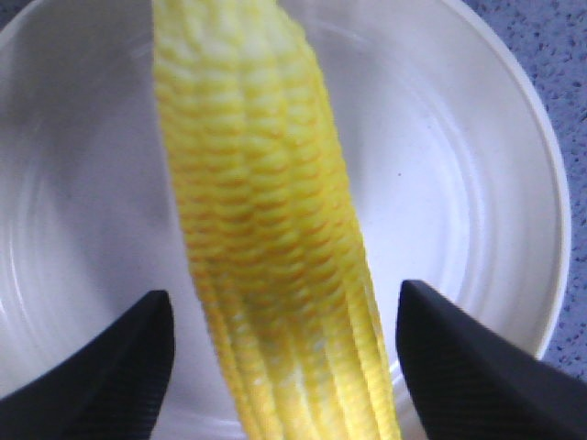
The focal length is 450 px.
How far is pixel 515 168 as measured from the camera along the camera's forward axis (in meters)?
0.147

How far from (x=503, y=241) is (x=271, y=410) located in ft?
0.317

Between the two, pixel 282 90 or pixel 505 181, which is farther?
pixel 505 181

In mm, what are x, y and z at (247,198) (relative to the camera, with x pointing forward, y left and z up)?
(95, 8, 0)

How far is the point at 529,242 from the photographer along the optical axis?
0.151 meters

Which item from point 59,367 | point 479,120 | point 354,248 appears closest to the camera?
point 59,367

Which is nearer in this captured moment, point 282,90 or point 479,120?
point 282,90

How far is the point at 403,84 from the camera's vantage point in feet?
0.477

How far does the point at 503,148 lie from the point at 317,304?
85 millimetres

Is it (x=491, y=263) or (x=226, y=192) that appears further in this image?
(x=491, y=263)

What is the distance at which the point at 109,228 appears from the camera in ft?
0.507

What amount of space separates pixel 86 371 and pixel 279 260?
43mm

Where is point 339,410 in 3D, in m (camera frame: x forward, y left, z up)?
(0.113, -0.014, -0.052)

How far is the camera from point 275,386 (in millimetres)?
109

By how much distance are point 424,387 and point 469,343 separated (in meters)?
0.024

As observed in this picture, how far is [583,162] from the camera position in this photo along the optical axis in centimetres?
16.8

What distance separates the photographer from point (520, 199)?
0.489 feet

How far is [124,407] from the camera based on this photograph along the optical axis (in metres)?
0.084

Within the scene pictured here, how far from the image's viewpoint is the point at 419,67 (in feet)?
0.466

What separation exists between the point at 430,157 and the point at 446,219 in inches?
0.90

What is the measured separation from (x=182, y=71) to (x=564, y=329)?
17.9 cm

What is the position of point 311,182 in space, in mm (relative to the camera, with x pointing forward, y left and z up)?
(98, -6, 4)

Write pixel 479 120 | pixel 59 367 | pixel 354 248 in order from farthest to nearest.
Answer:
pixel 479 120
pixel 354 248
pixel 59 367
